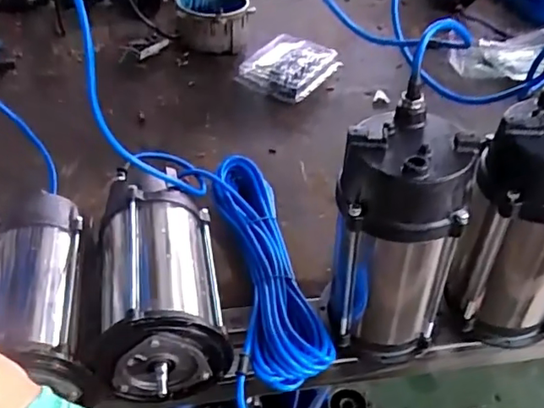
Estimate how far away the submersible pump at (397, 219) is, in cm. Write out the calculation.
Edges: (419, 82), (360, 352)
True size ≈ 29.0 cm
Apparent size = √((419 − 360)² + (352 − 82)²) = 276 px
Focal length ≈ 550 px
Distance = focal length × true size ÷ apparent size = 550 × 29.0 ÷ 276 = 57.8 cm
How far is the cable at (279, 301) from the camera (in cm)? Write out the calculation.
Edges: (218, 165), (304, 383)
True size ≈ 30.1 cm
Apparent size = √((304 − 218)² + (383 − 165)²) = 234 px
Distance = focal length × true size ÷ apparent size = 550 × 30.1 ÷ 234 = 70.7 cm
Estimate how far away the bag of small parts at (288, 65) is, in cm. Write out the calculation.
Edges: (236, 78), (342, 64)
True size ≈ 20.3 cm
Apparent size = √((342 − 236)² + (78 − 64)²) = 107 px
Distance = focal length × true size ÷ apparent size = 550 × 20.3 ÷ 107 = 104.3 cm
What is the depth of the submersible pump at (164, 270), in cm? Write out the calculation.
Edges: (145, 173), (143, 402)
True size ≈ 26.3 cm
Apparent size = √((145 − 143)² + (402 − 173)²) = 229 px
Distance = focal length × true size ÷ apparent size = 550 × 26.3 ÷ 229 = 63.2 cm
